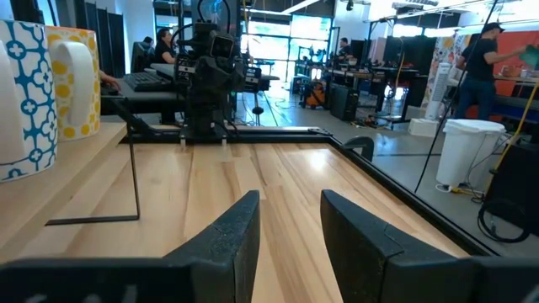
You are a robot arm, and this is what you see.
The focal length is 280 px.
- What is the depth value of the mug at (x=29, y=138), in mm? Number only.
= 192
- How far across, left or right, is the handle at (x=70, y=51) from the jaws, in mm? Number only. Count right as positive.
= -179
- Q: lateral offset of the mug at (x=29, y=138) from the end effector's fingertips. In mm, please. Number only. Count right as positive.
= -179
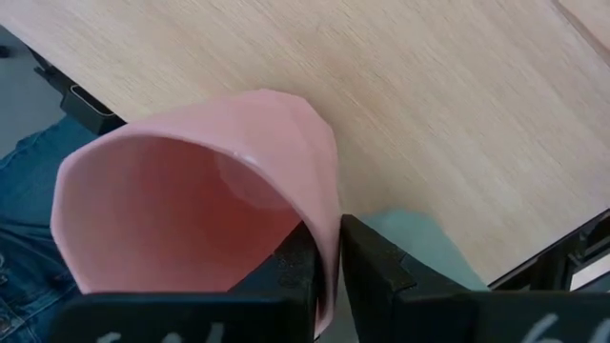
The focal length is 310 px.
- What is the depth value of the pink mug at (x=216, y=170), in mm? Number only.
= 163
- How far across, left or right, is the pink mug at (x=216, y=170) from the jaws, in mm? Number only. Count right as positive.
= -56
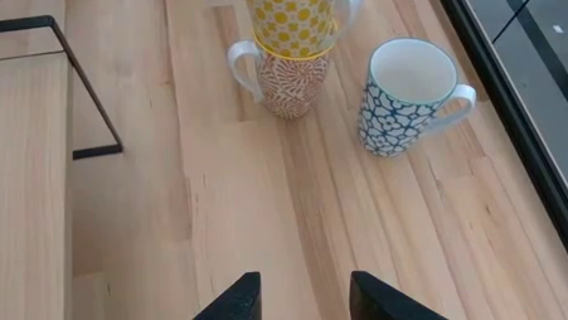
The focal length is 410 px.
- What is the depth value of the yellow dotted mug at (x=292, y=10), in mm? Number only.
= 351
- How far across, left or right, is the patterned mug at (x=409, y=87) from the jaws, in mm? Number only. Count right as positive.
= 127
